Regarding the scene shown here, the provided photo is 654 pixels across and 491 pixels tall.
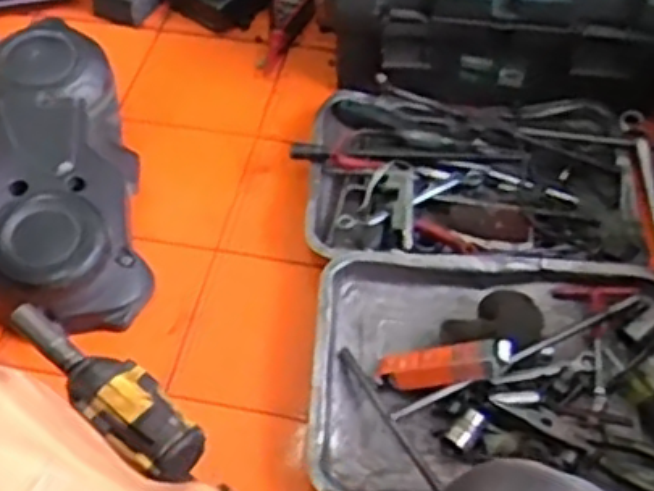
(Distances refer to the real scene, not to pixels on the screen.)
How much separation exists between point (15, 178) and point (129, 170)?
0.139 metres

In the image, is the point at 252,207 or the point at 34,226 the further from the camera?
the point at 252,207

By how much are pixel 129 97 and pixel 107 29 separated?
10.2 centimetres

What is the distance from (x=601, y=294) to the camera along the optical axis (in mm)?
984

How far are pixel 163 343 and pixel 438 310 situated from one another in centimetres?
29.7

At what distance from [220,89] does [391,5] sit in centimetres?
30.0

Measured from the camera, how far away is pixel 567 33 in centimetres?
107.2

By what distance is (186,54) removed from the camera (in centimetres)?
131.9

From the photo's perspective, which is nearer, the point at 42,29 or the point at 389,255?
the point at 389,255

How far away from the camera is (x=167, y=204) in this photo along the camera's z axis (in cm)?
109.1

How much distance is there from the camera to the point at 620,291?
98.7 cm

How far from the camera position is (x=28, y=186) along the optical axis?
1018 millimetres

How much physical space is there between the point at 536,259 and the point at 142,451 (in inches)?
20.77

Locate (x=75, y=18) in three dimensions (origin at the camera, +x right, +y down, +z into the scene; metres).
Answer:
(-0.367, -0.330, 1.321)

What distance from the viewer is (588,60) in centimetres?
109.5

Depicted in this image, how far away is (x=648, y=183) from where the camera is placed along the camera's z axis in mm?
1090

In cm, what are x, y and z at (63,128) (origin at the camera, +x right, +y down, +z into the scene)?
(-30.9, -13.7, 106.8)

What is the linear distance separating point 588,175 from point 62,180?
0.611 m

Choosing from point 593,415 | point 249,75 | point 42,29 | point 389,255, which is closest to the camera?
point 593,415

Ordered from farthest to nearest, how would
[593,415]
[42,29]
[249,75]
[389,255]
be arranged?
[249,75], [42,29], [389,255], [593,415]

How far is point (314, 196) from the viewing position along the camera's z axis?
1.068 metres

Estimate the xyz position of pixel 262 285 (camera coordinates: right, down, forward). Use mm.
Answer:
(-73, 44, 1038)

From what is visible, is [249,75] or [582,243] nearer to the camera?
[582,243]
